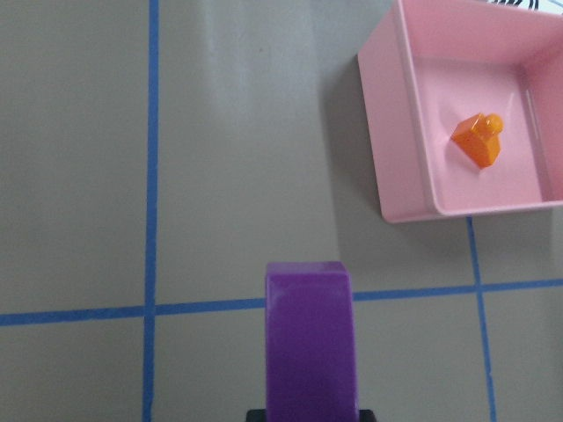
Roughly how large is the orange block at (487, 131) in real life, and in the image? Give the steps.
Physical size ≈ 6.0 cm
Opposite edges: (466, 153), (500, 118)
Size in the image = √((500 - 466)² + (153 - 118)²) = 49 px
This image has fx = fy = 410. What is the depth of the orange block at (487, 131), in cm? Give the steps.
Depth = focal length · physical size / size in the image = 410 · 6.0 / 49 = 50.2 cm
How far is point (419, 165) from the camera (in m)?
0.413
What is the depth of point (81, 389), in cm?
35.5
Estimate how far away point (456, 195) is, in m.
0.535
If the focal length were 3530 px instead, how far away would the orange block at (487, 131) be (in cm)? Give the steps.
Depth = focal length · physical size / size in the image = 3530 · 6.0 / 49 = 432.2 cm
